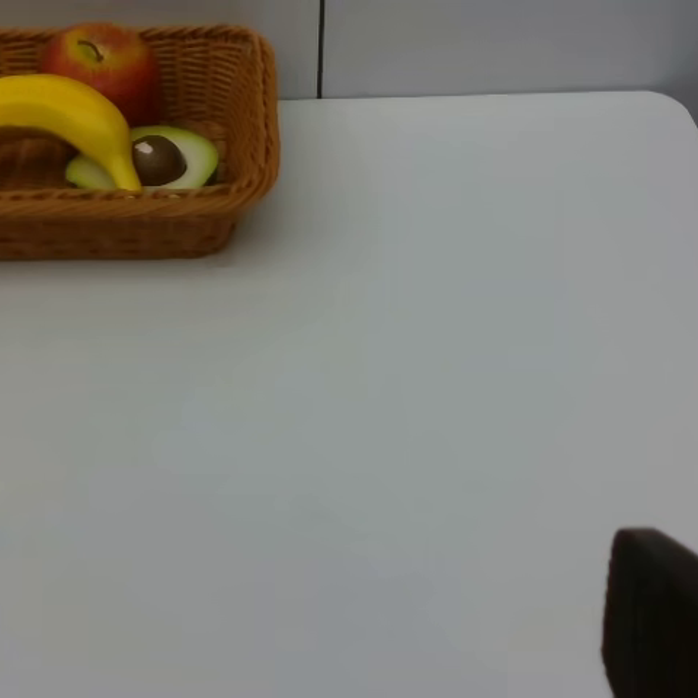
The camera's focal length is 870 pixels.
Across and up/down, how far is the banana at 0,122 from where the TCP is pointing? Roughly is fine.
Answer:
156 millimeters left, then 5 millimeters up
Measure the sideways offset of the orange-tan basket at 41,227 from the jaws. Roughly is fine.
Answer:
128 millimeters left
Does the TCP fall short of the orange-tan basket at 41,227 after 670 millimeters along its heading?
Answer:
no
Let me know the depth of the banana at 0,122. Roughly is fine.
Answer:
496 millimeters
